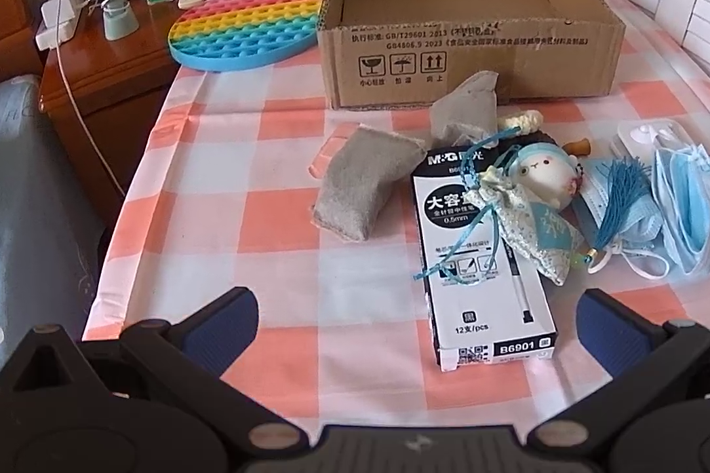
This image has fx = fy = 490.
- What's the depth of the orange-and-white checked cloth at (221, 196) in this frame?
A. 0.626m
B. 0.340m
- B.
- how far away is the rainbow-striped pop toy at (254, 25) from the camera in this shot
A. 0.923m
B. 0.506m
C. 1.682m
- B.
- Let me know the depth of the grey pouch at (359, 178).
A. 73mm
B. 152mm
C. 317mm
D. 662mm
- C.
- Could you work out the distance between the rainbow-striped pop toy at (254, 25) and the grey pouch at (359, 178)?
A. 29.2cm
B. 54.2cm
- A.
